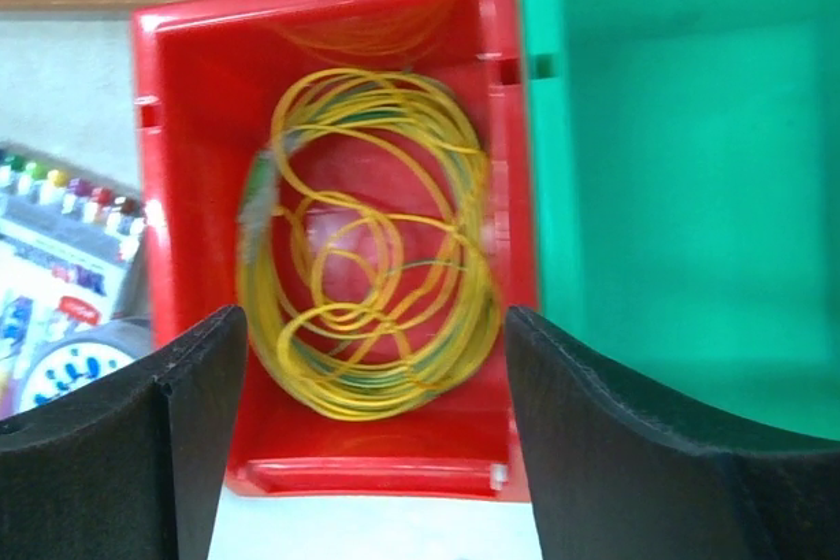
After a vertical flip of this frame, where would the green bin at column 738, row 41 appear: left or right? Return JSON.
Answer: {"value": "right"}
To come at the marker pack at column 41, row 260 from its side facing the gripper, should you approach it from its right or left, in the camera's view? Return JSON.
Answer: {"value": "right"}
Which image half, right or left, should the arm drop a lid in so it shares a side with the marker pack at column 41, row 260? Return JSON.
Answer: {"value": "left"}
